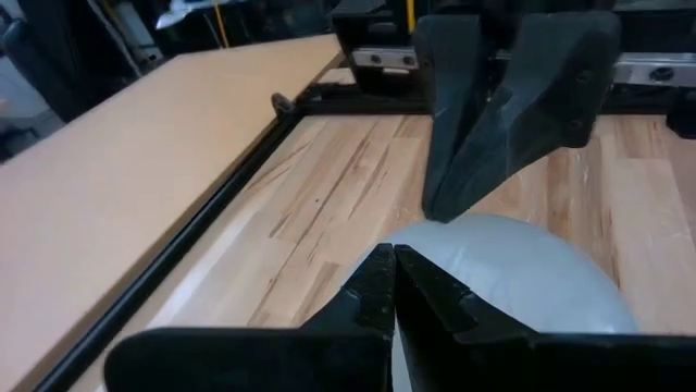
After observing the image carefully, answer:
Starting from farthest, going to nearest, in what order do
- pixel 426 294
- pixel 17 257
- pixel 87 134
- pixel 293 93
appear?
pixel 87 134
pixel 293 93
pixel 17 257
pixel 426 294

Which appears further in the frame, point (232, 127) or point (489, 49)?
point (232, 127)

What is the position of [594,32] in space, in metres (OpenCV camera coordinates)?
(0.078, -0.054, 0.112)

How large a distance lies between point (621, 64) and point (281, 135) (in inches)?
19.55

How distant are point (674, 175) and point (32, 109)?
3.404 m

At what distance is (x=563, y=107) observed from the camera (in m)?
0.135

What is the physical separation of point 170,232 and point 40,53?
139.0cm

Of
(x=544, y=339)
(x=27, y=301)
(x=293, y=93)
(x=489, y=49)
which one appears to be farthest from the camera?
(x=293, y=93)

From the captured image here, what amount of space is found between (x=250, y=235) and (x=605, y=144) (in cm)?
41.3

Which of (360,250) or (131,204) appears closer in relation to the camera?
(360,250)

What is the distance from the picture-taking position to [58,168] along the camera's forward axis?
2.431ft

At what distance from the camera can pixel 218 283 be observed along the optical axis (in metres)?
0.378

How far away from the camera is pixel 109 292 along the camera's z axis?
415 millimetres

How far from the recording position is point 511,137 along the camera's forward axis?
122 millimetres

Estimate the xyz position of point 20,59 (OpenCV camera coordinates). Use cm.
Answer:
(-123.3, -52.4, 130.2)

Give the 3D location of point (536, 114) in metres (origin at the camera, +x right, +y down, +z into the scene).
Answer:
(0.069, -0.032, 0.130)

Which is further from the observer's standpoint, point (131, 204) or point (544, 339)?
point (131, 204)

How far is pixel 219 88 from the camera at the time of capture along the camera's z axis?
2.758 feet

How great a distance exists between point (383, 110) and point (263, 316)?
13.92 inches

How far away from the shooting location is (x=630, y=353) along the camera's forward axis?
0.109 ft

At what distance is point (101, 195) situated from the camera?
0.598 m

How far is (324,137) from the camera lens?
0.543 metres

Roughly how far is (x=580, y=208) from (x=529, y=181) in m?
0.057
